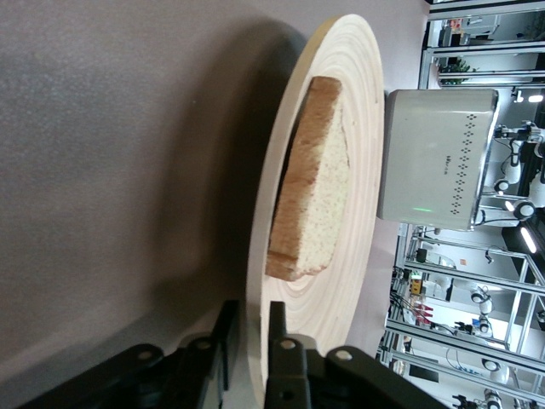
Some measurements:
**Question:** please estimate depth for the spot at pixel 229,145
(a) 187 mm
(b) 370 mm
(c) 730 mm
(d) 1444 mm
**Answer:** a

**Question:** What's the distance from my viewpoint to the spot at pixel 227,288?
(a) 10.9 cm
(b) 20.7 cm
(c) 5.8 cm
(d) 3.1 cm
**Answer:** b

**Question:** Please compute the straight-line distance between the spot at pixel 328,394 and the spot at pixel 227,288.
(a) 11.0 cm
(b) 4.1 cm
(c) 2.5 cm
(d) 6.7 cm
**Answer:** a

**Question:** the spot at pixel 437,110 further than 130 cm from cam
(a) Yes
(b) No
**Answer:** b

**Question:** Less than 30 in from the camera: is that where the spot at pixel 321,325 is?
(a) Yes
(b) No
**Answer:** a

